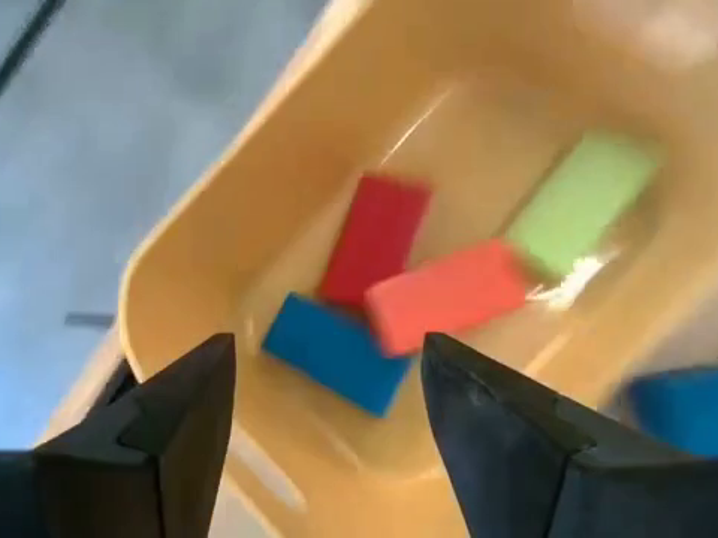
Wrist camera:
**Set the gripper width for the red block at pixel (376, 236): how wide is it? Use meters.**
About 0.030 m, judging by the image.

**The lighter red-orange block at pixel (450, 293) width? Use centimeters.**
That'd be about 2.9 cm.

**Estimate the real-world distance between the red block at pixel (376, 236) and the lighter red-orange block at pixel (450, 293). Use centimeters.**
Best guess: 3.9 cm.

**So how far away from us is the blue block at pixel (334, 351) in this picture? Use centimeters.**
20.1 cm, roughly.

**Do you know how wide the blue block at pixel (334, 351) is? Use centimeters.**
roughly 3.1 cm

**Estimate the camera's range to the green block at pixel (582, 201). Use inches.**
The camera is 7.4 in from the green block at pixel (582, 201).

